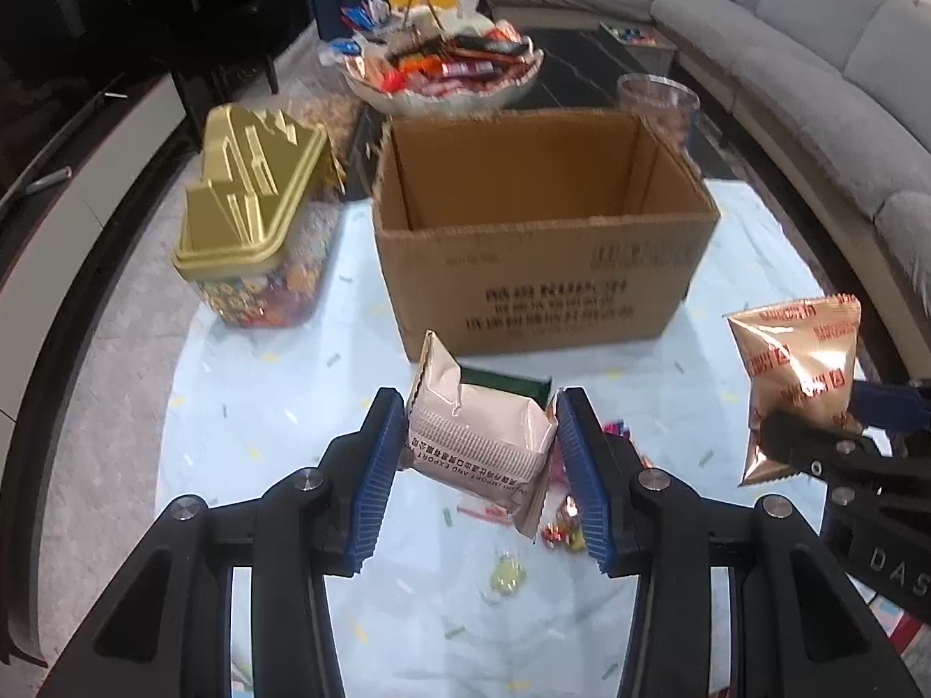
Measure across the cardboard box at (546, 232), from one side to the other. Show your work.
Physical span ≈ 20.3 cm
Edge pixels: (537, 112), (556, 347)
Span in pixels = √((556 - 537)² + (347 - 112)²) = 236 px
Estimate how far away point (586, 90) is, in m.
0.711
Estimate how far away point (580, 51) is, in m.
0.852
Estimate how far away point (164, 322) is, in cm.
91.8
